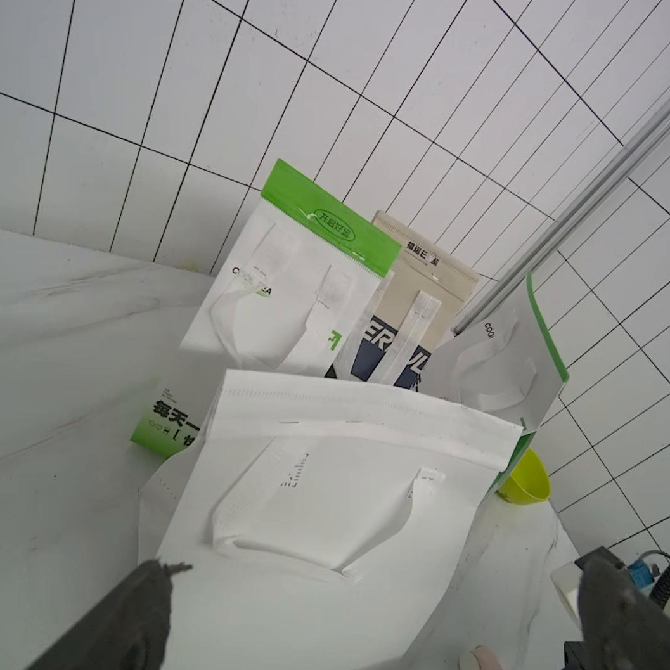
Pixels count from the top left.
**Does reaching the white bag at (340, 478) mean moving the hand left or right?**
Going by the photo, left.

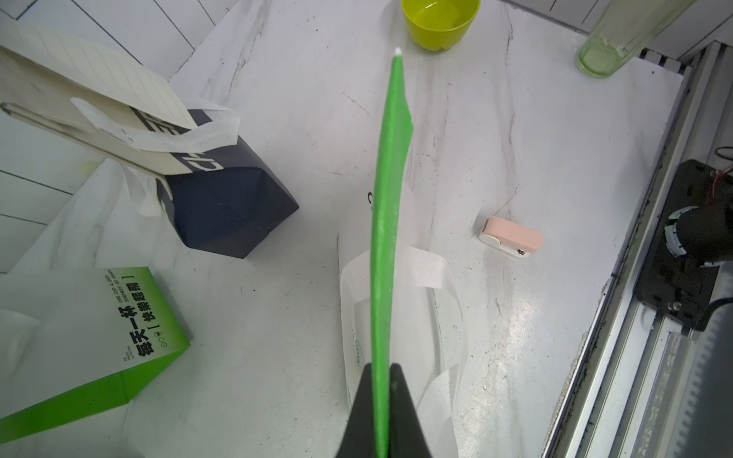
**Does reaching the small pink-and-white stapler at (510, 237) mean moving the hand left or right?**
Going by the photo, right.

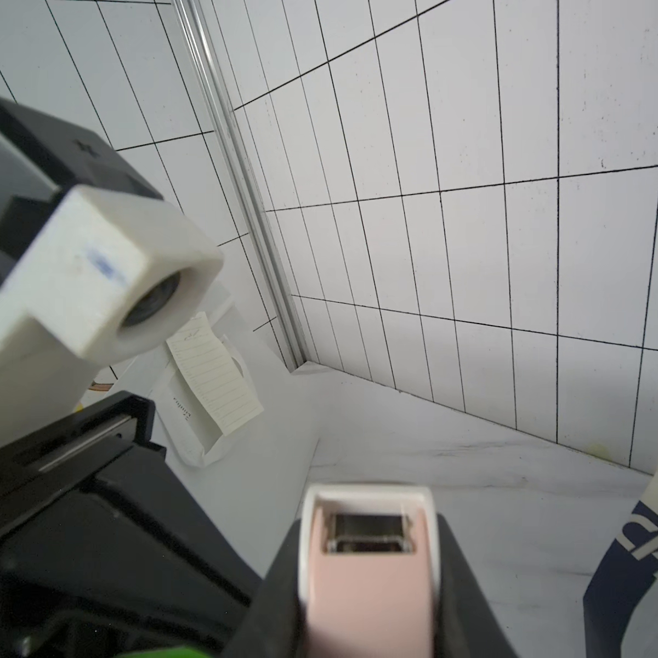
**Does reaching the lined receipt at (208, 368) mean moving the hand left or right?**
Going by the photo, left.

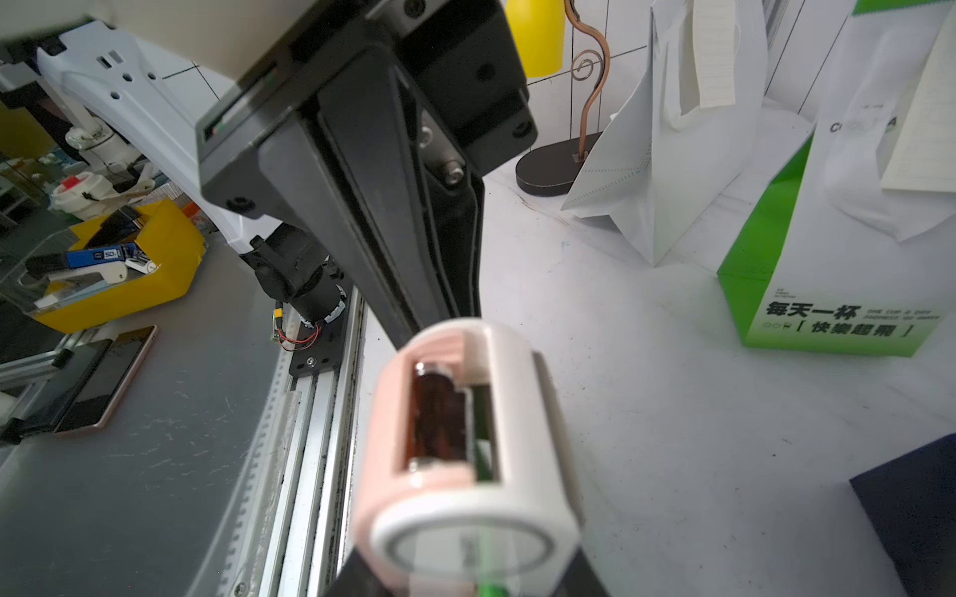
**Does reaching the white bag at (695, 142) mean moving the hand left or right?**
Going by the photo, right.

